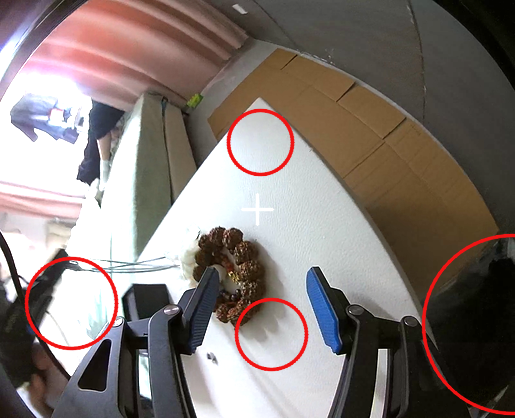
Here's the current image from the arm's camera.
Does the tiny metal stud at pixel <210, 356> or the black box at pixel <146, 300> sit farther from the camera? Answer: black box
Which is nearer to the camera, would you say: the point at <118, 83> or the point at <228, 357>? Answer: point at <228, 357>
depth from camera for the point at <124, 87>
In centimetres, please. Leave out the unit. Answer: 92.2
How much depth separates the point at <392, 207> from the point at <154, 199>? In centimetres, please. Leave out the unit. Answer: 12.9
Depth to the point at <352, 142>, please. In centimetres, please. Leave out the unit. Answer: 55.3
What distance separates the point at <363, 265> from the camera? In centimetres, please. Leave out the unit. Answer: 11.5
